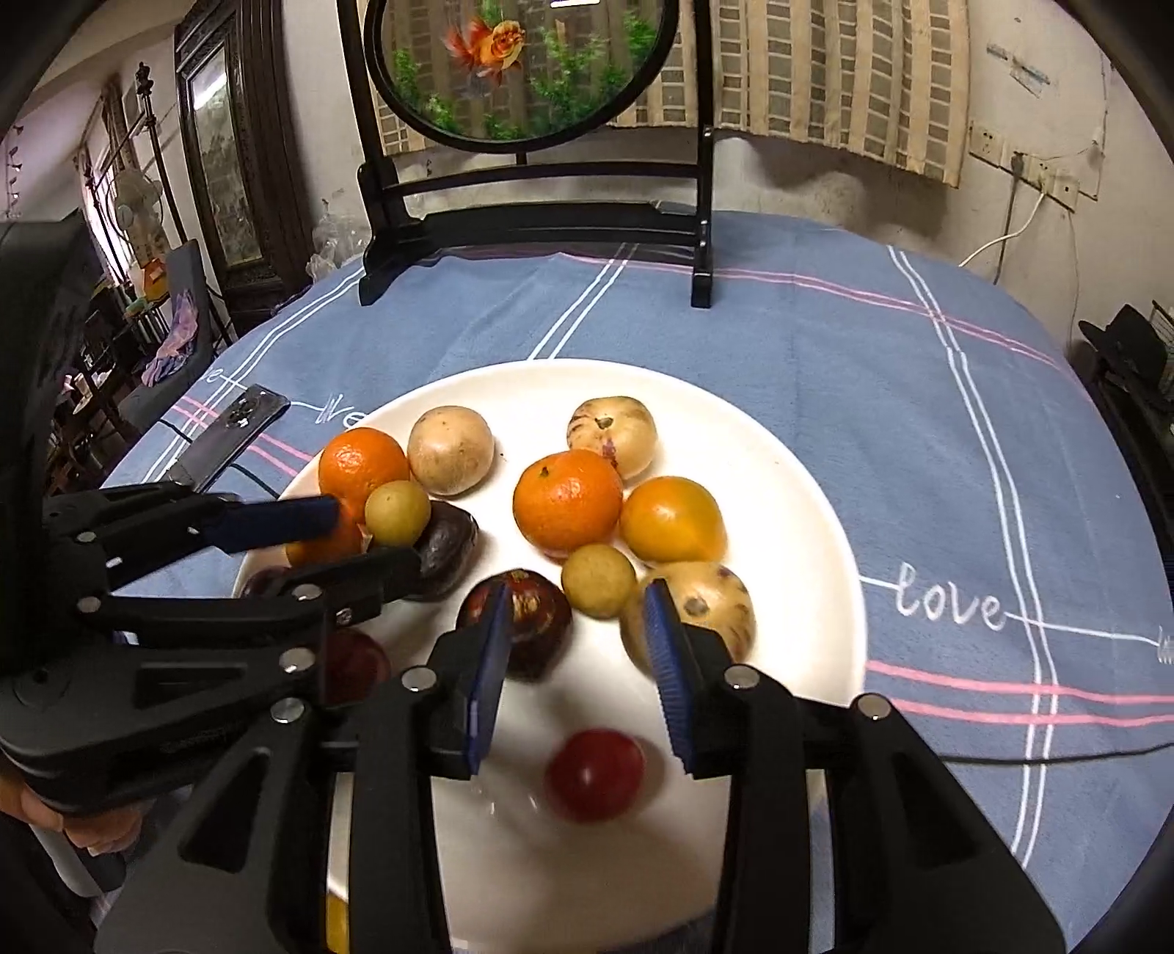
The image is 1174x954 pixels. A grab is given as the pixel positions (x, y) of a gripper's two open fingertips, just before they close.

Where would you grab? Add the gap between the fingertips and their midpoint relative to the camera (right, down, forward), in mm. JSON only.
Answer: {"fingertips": [[554, 846], [635, 709]], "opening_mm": 55, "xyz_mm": [5, 96, 121]}

